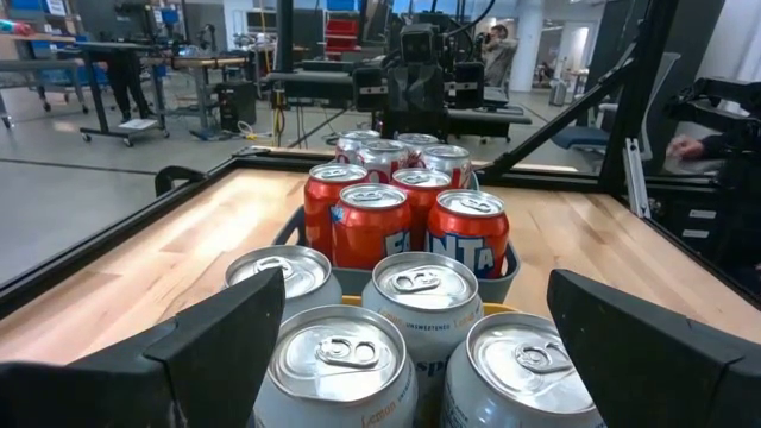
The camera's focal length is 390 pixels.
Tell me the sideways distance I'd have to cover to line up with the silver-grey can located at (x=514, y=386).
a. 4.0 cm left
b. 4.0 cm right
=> b
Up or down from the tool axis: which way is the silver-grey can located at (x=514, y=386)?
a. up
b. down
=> b
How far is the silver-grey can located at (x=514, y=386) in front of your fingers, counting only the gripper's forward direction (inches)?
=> 0.8 in
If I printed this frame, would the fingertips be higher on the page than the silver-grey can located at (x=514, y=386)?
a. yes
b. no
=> a
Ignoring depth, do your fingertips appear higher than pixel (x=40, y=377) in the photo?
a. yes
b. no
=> a
